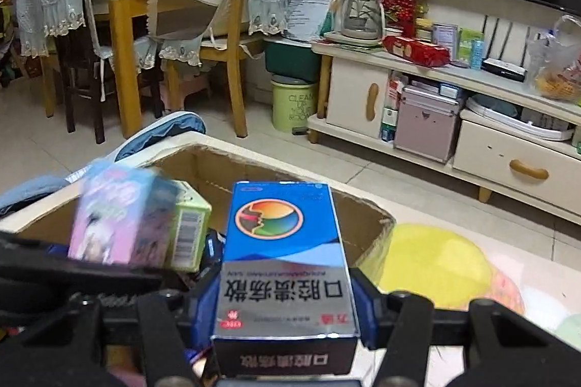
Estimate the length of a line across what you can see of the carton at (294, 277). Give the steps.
True size ≈ 4.2 cm
Edges: (220, 279), (348, 276)
Size in pixels = √((348 − 220)² + (279 − 276)²) = 128 px
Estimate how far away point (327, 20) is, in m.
1.428
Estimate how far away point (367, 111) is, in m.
1.293
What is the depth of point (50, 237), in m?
0.236
